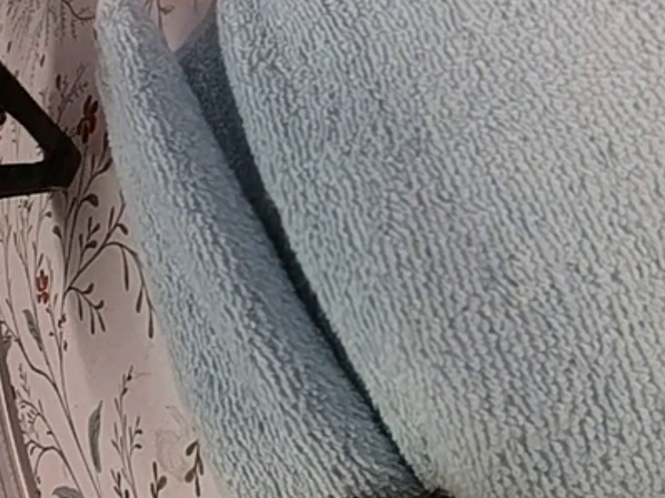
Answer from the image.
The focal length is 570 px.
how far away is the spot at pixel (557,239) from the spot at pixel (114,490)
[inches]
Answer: 7.0 in
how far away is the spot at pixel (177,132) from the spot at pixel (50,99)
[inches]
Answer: 6.6 in
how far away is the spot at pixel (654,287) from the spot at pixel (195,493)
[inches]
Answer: 5.3 in
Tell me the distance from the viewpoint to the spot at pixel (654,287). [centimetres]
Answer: 7.0 cm
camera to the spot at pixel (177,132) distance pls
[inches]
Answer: 4.8 in
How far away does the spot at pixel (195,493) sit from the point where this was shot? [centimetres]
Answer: 15.2 cm
